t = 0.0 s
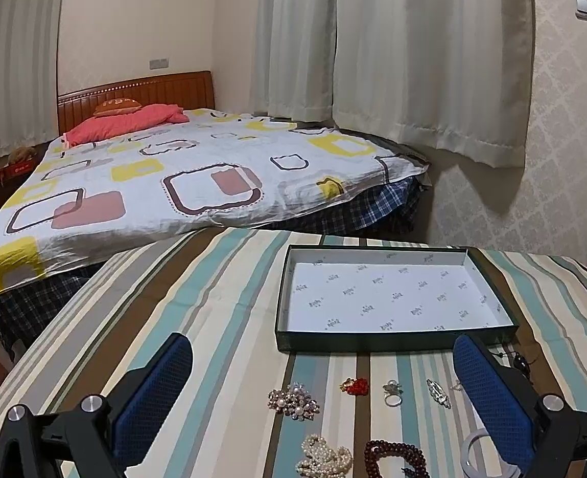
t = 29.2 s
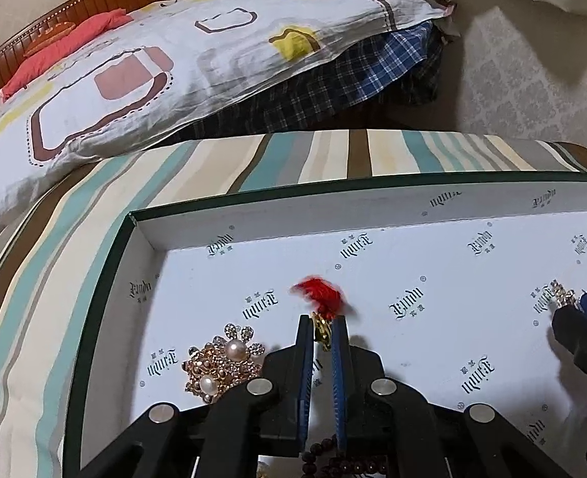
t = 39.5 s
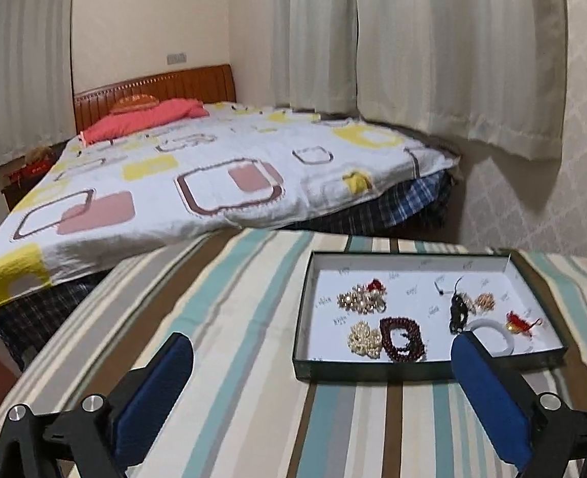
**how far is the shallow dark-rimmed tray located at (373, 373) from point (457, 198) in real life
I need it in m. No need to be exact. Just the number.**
1.00

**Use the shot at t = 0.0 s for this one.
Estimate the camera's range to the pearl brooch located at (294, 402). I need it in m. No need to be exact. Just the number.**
0.30

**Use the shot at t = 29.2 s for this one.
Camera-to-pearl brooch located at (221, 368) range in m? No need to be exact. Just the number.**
0.12

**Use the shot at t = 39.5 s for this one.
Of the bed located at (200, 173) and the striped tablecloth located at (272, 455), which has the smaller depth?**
striped tablecloth

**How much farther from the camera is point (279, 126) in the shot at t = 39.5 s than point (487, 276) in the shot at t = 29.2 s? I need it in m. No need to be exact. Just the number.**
1.20

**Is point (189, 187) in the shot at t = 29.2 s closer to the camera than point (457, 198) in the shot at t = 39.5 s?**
yes

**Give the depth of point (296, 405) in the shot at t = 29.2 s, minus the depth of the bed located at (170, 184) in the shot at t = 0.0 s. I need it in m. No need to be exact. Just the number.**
-0.74

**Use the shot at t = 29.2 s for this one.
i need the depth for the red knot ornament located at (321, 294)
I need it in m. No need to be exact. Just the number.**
0.15

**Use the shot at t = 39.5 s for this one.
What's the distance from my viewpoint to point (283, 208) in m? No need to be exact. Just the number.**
0.75

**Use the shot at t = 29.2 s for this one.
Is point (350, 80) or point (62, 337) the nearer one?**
point (62, 337)

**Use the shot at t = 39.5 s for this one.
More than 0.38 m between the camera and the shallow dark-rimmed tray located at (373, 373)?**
no

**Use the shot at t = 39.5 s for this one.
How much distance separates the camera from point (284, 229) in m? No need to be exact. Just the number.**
0.76

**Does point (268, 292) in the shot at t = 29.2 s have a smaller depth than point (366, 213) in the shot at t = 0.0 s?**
yes

